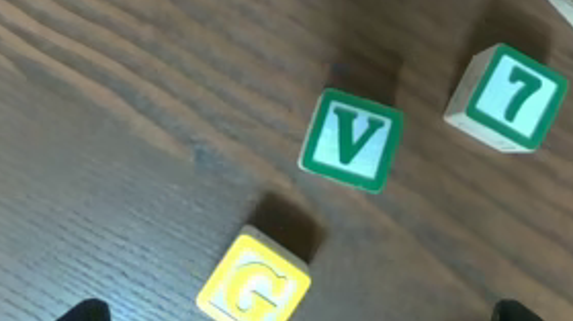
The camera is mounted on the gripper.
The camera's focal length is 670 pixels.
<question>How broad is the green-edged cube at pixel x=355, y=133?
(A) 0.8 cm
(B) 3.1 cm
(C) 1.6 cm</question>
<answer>(B) 3.1 cm</answer>
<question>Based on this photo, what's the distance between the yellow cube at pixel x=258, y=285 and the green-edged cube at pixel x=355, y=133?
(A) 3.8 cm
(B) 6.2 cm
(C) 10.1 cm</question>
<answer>(B) 6.2 cm</answer>
